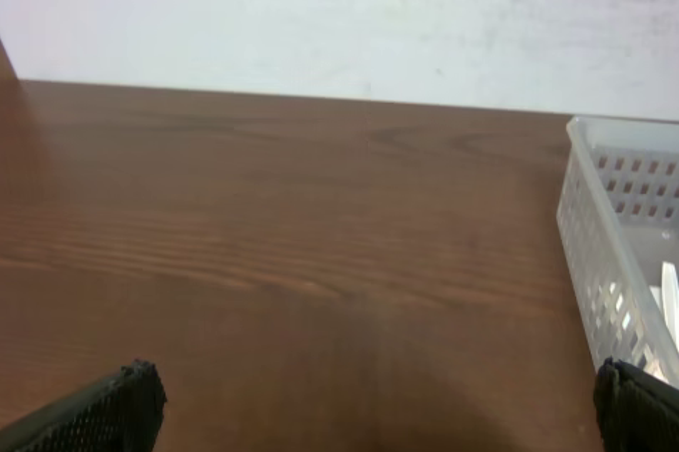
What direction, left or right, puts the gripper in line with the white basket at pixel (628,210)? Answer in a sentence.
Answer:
The side of the gripper that the white basket at pixel (628,210) is on is the right.
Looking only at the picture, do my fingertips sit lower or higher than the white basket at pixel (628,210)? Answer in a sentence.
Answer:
In the picture, the fingertips appear lower than the white basket at pixel (628,210).
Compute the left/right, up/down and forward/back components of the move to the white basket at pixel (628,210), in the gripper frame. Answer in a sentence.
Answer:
The fingertips will meet the white basket at pixel (628,210) after a gripper-frame move of 21.6 cm right, 9.0 cm down and 28.7 cm forward.
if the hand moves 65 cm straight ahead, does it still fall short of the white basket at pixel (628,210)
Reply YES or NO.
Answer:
NO
